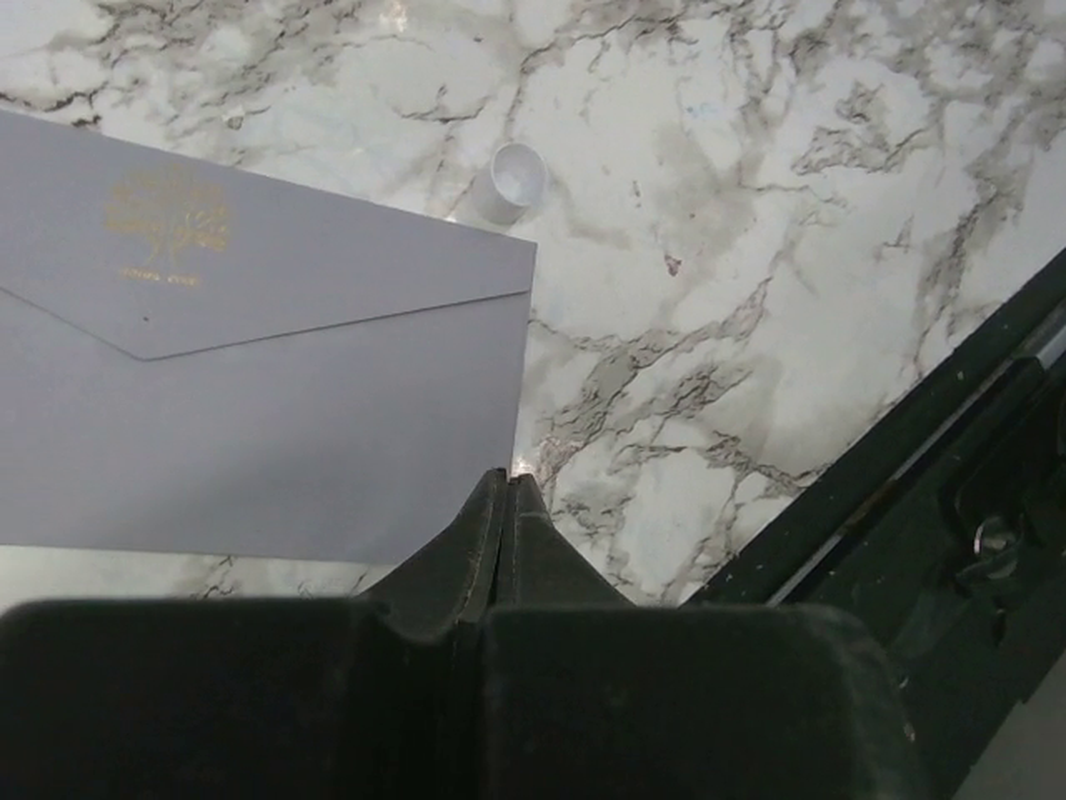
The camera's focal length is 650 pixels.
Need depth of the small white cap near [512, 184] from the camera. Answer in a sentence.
The range from the camera to the small white cap near [512, 184] is 22.2 centimetres.

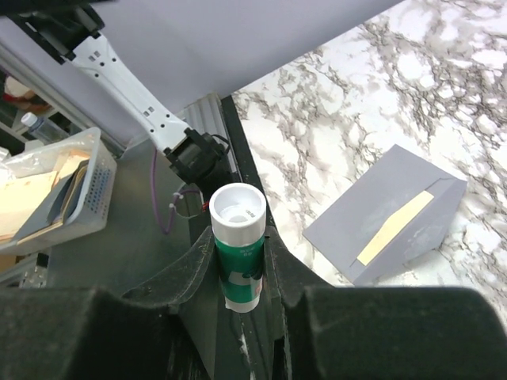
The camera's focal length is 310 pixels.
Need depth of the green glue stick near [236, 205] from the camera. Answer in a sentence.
The range from the camera to the green glue stick near [236, 205] is 11.3 centimetres.

